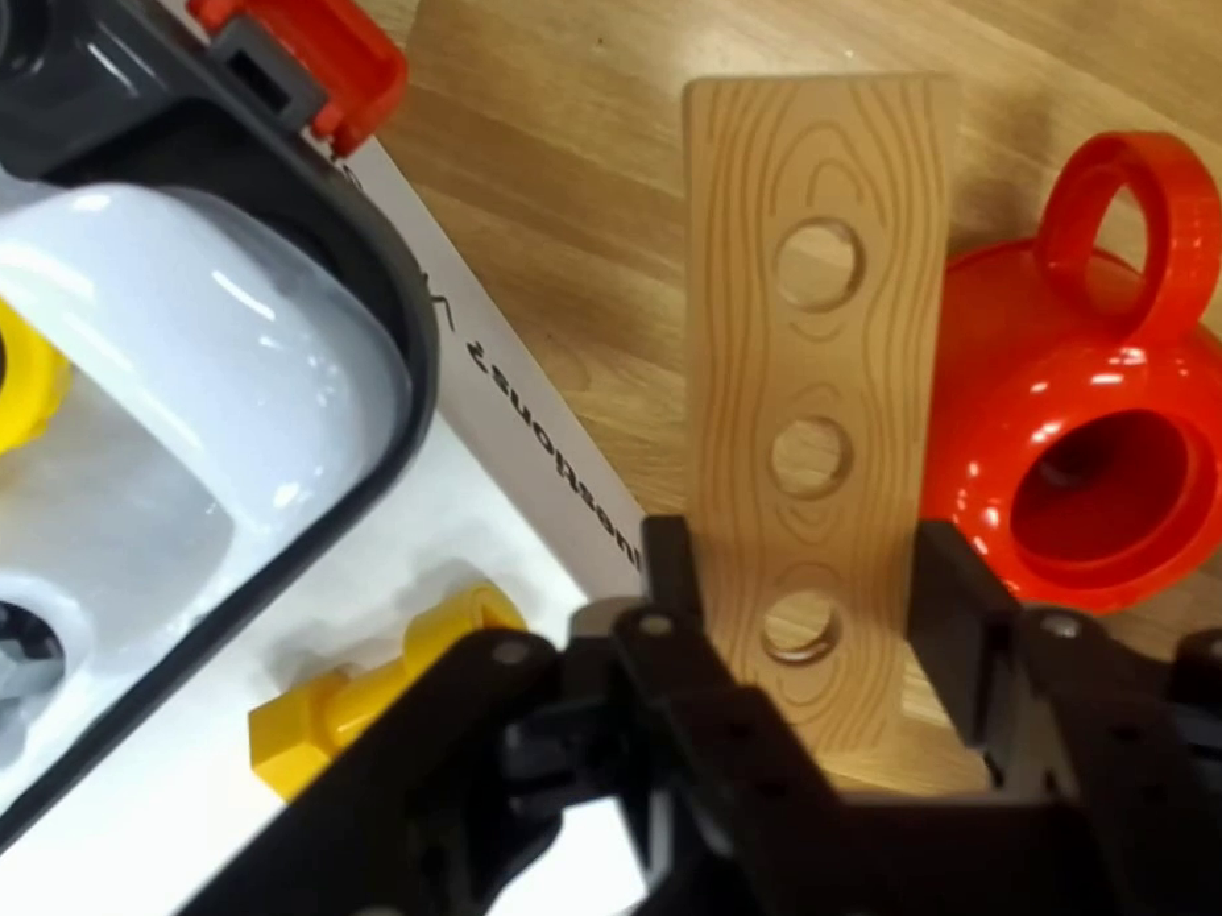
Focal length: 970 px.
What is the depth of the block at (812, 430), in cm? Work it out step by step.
Actual size ≈ 3.9 cm
Opposite edges: (690, 430), (926, 430)
Size in the image = 926 - 690 = 236 px
Depth = focal length · actual size / size in the image = 970 · 3.9 / 236 = 16.0 cm
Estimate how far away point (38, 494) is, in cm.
19.2
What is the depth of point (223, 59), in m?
0.16
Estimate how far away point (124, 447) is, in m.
0.20
